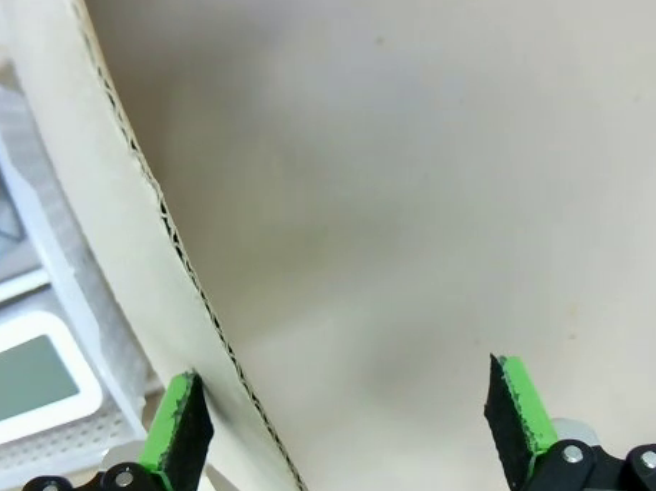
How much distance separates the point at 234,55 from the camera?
0.28 m

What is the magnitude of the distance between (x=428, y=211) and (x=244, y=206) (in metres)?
0.11

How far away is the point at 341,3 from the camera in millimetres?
282

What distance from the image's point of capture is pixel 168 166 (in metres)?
0.29

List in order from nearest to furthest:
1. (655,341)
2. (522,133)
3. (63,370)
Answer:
(63,370)
(522,133)
(655,341)

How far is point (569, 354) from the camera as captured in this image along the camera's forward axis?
36.7 centimetres

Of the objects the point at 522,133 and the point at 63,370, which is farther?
the point at 522,133

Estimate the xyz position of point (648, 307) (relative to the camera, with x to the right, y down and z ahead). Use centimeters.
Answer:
(26.1, 4.9, 36.8)

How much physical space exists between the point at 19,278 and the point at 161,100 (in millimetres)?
137

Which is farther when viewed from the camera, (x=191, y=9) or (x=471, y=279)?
(x=471, y=279)

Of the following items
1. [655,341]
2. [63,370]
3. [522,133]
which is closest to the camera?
[63,370]

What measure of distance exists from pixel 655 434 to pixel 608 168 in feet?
0.91

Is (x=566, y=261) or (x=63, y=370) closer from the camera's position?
(x=63, y=370)

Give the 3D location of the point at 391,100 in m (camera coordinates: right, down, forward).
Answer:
(0.038, -0.086, 0.301)

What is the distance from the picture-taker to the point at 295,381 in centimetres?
34.0

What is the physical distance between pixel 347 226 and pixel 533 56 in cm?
16.4

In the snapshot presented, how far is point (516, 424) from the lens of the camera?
0.371 ft

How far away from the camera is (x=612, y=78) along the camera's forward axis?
31.4 cm

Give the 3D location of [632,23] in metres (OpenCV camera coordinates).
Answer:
(0.217, -0.160, 0.306)

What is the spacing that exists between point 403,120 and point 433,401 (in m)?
0.20

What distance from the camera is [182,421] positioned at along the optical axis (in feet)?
0.40

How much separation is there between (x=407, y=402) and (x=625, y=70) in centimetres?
28.5

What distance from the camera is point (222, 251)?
0.31 metres
